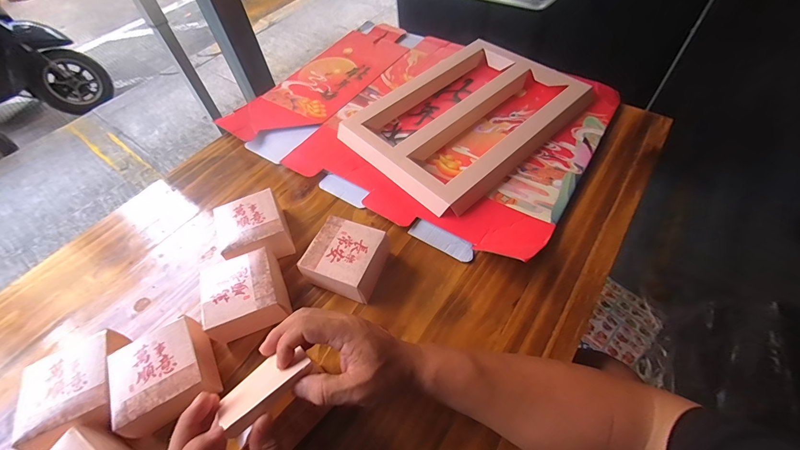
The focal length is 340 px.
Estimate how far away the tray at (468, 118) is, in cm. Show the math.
Edges: (338, 137), (593, 95)
Physical span ~ 47.1 cm
Span in the image = sqrt((593 - 338)**2 + (137 - 95)**2) = 258 px
Distance = focal length * physical span / span in the image = 340 * 47.1 / 258 = 62.1 cm
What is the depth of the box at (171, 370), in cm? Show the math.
Edges: (110, 407), (212, 348)
Physical span ~ 13.0 cm
Span in the image = sqrt((212 - 110)**2 + (407 - 348)**2) = 118 px
Distance = focal length * physical span / span in the image = 340 * 13.0 / 118 = 37.5 cm
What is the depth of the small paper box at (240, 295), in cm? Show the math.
Edges: (200, 315), (285, 285)
Physical span ~ 11.3 cm
Span in the image = sqrt((285 - 200)**2 + (315 - 285)**2) = 90 px
Distance = focal length * physical span / span in the image = 340 * 11.3 / 90 = 42.7 cm
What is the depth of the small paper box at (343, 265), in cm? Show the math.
Edges: (310, 242), (382, 271)
Physical span ~ 10.2 cm
Span in the image = sqrt((382 - 310)**2 + (271 - 242)**2) = 78 px
Distance = focal length * physical span / span in the image = 340 * 10.2 / 78 = 44.5 cm
